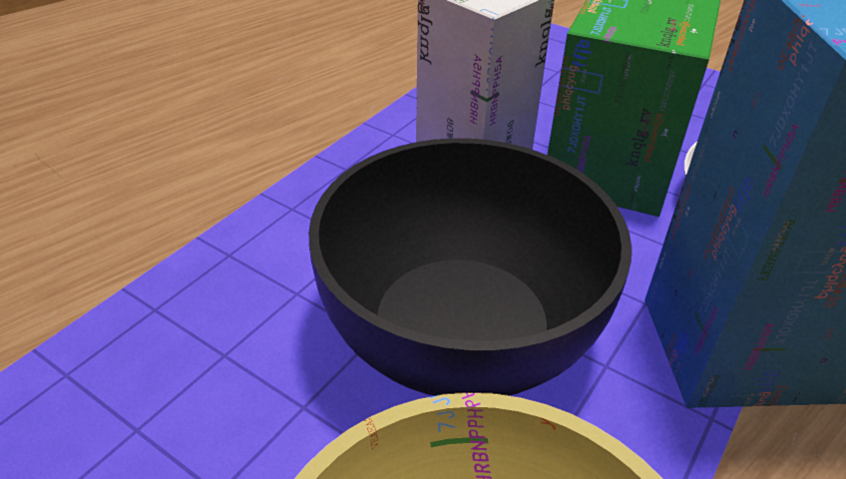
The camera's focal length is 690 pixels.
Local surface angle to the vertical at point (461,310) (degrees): 90°
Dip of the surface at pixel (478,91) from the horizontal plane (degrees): 90°
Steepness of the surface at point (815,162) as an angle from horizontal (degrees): 90°
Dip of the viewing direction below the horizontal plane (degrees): 41°
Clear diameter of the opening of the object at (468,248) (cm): 12 cm
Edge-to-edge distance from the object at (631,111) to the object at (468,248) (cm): 5 cm
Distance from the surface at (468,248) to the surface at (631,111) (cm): 10 cm
